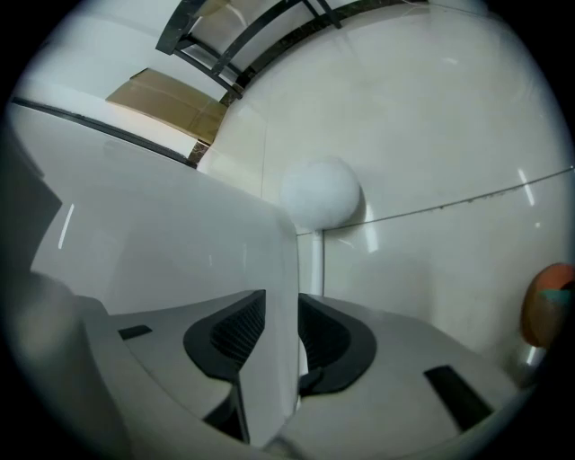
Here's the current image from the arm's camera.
The distance from the camera to the surface at [248, 146] comes out to 486 mm.
Taking depth into account, the surface at [375, 248] and the surface at [402, 294] are 69 mm apart.
Looking through the camera, the surface at [260, 253] is about 196 mm away.
